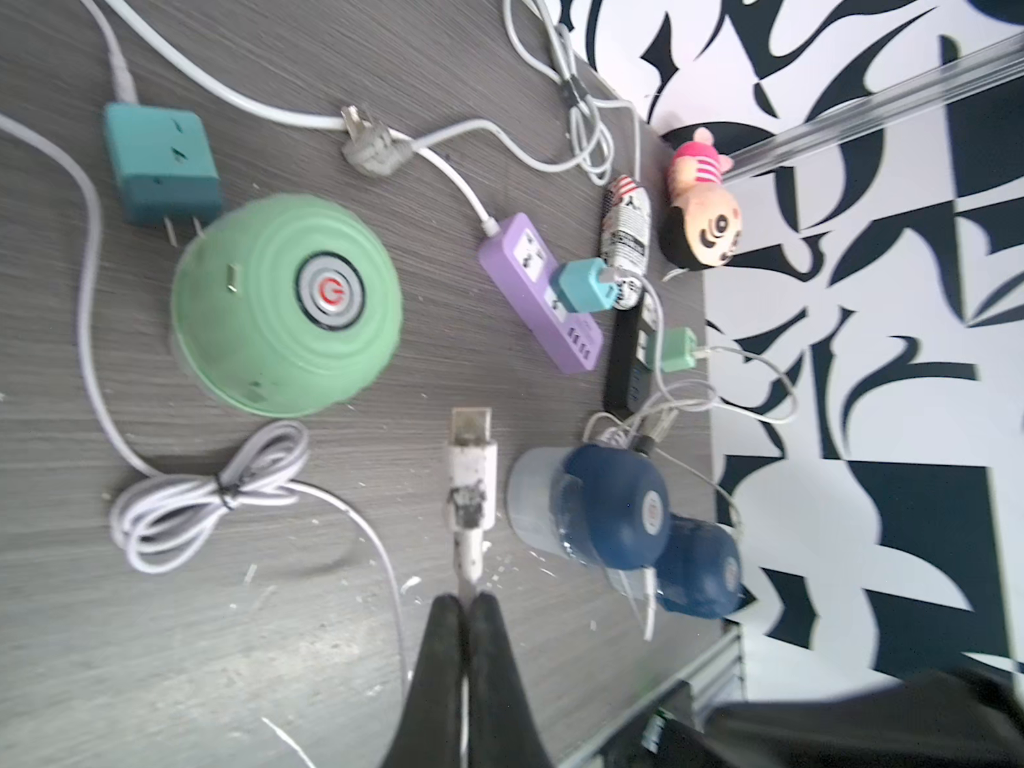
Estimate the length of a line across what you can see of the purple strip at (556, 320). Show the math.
Actual size ≈ 15.6 cm
Endpoints: (498, 232), (589, 370)
Apparent size = √((589 − 498)² + (370 − 232)²) = 165 px
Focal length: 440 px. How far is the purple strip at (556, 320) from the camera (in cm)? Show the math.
Distance = focal length × actual size ÷ apparent size = 440 × 15.6 ÷ 165 = 41.6 cm
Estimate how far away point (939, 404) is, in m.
0.582
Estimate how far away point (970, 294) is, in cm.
57.3
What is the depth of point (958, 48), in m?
0.573
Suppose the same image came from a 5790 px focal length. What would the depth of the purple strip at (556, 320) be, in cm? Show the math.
Distance = focal length × actual size ÷ apparent size = 5790 × 15.6 ÷ 165 = 547.4 cm
